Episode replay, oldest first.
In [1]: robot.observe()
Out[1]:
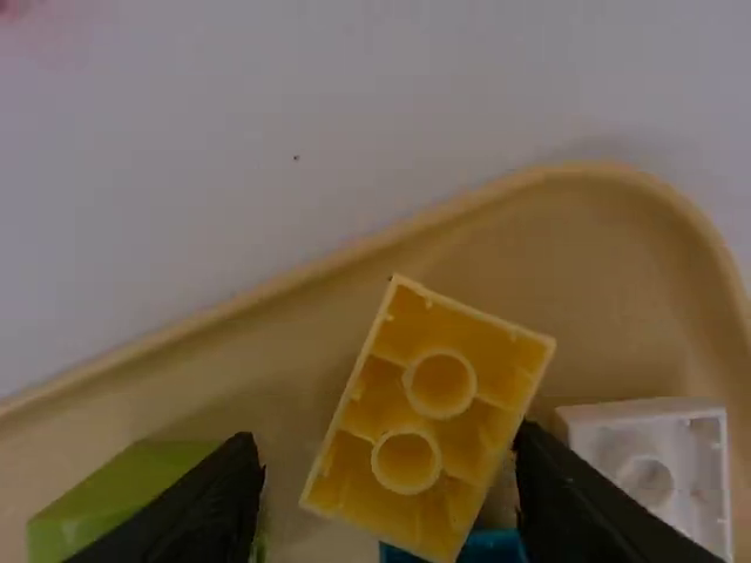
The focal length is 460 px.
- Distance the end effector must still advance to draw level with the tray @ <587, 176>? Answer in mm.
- Looks like 31mm.
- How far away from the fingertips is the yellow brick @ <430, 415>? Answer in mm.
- That's about 22mm.
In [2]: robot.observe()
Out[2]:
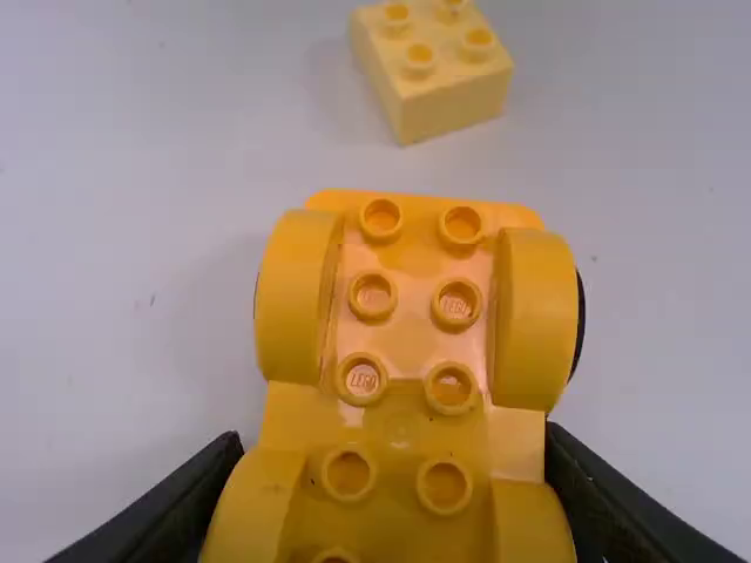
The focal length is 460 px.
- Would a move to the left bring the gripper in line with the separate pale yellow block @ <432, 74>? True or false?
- False
